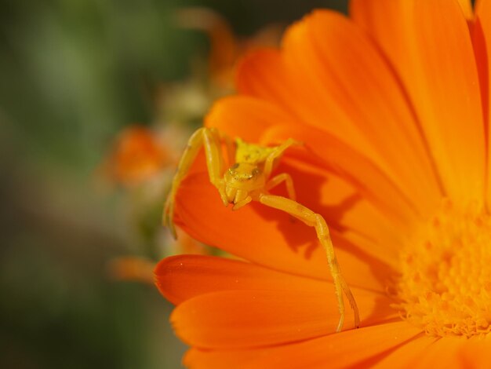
the orange petal at (239, 279) distance from viewpoint:
7.4 cm
the yellow crab spider at (255, 188) depth value:
7.6 cm
distance from camera to point (196, 189):
7.7 cm
the yellow crab spider at (255, 188) distance from the orange petal at (239, 279):
0.6 cm
